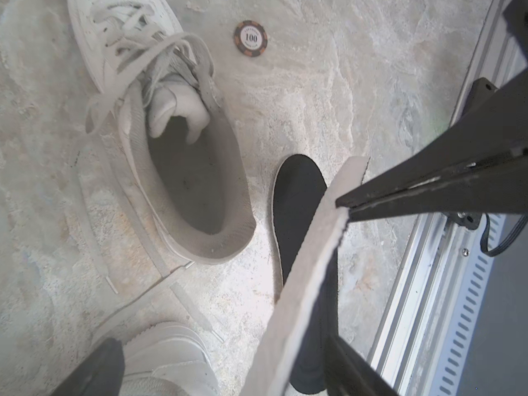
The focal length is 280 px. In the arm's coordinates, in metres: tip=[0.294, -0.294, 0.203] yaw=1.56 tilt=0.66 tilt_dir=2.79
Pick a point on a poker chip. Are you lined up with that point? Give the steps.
Poker chip: pixel (250, 37)
Spot straight below the gripper: (179, 273)
Error right in the image ≈ 0.073 m
Error up in the image ≈ 0.242 m
Image right, in the arm's axes = (cos(yaw), sin(yaw)) = (cos(1.56), sin(1.56)) = (0.011, 1.000)
Image up, in the arm's axes = (-sin(yaw), cos(yaw)) = (-1.000, 0.011)
Move = error right × image right + error up × image up = 0.073 × (0.011, 1.000) + 0.242 × (-1.000, 0.011) = (-0.241, 0.076) m
Goal = tip + move = (0.294, -0.294) + (-0.241, 0.076) = (0.053, -0.218) m
Distance to move = √((-0.241)² + 0.076²) = 0.253 m
Lined up (within 0.02 m)? 0.253 ≥ 0.02, so no
